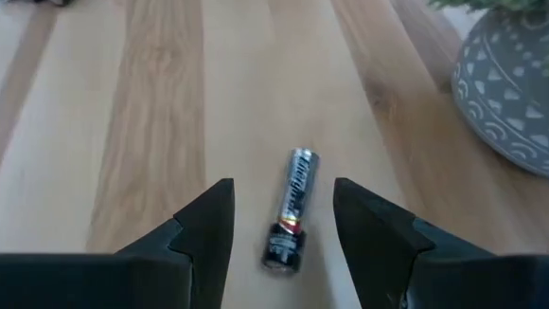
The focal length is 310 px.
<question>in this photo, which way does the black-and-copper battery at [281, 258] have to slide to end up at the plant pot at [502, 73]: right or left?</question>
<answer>right</answer>
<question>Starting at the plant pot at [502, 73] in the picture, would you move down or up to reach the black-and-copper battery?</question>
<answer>down</answer>
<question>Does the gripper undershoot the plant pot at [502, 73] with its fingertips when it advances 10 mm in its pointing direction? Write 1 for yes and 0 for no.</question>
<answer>1</answer>
